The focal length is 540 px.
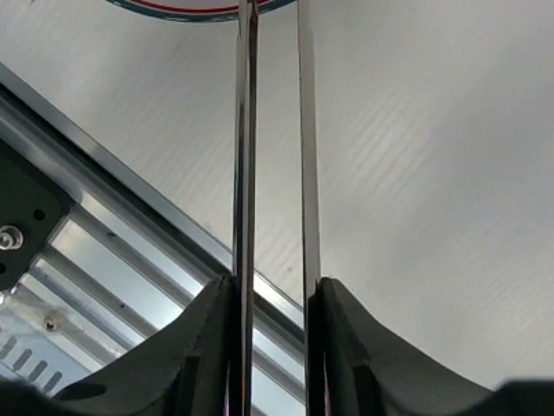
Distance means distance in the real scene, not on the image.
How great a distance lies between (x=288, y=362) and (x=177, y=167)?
0.125 metres

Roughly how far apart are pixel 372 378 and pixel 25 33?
262 millimetres

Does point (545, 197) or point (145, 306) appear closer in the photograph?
point (545, 197)

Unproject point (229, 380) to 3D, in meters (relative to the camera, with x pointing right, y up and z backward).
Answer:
(-0.011, -0.041, -0.128)

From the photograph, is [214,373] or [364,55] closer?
[214,373]

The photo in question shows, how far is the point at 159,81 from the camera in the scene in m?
0.269

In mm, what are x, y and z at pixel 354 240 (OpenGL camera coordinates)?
(40, -17, -280)

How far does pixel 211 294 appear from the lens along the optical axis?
0.129 meters

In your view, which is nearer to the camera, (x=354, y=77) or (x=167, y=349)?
(x=167, y=349)

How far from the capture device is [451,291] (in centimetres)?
28.2

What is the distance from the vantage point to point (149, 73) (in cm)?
26.9

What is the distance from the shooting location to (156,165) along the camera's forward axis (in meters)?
0.280

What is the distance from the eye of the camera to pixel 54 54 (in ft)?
0.890

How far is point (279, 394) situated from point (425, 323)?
0.303 ft

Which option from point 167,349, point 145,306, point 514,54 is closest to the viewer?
point 167,349

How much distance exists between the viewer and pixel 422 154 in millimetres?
266

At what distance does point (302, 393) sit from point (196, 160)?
0.473ft

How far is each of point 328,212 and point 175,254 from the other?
86 mm

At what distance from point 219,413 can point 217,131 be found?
180mm

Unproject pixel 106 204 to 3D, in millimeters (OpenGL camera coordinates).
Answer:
(-91, 2, -290)

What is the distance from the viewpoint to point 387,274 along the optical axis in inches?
11.13

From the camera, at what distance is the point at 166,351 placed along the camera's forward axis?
93mm

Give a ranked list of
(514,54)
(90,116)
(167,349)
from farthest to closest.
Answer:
(90,116) > (514,54) > (167,349)
